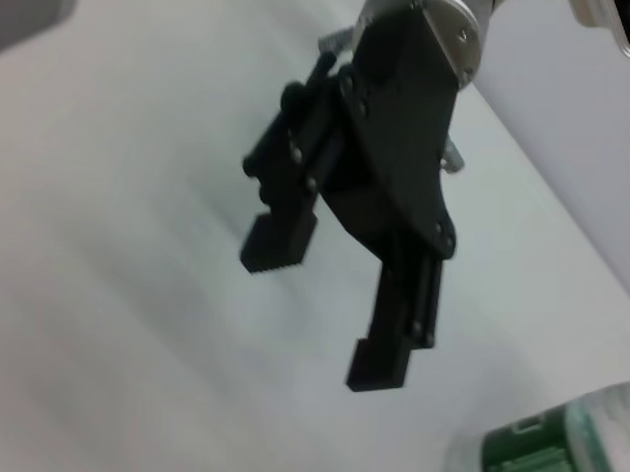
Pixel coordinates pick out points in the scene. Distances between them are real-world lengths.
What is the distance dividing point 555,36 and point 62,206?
0.581 metres

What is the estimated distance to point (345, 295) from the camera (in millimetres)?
455

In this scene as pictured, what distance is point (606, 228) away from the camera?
843 millimetres

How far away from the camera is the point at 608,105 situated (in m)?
0.777

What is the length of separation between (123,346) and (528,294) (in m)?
0.420

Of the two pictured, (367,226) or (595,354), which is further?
(595,354)

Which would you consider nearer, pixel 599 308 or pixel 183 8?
pixel 183 8

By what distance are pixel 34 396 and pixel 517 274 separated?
1.511ft

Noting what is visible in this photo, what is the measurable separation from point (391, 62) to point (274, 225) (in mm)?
94

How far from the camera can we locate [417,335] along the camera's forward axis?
0.259 meters

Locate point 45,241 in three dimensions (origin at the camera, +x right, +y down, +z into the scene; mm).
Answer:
(-107, 2, 320)

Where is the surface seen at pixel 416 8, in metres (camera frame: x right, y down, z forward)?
(0.041, -0.092, 0.311)

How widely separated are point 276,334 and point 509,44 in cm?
50.8

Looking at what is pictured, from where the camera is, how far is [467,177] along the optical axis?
67.5 cm

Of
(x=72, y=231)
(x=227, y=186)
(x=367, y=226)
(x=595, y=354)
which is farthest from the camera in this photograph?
(x=595, y=354)

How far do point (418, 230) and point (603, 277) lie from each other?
0.629 metres

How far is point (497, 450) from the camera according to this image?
421 mm

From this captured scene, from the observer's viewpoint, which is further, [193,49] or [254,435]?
[193,49]

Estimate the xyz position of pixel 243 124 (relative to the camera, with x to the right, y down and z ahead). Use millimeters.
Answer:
(-42, -65, 459)

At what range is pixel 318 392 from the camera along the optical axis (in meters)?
0.397

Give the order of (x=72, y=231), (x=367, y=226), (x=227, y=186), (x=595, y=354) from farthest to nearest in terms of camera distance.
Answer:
(x=595, y=354) → (x=227, y=186) → (x=72, y=231) → (x=367, y=226)

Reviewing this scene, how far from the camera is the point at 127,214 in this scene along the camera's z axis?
35.8 cm

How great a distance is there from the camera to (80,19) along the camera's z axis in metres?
0.396
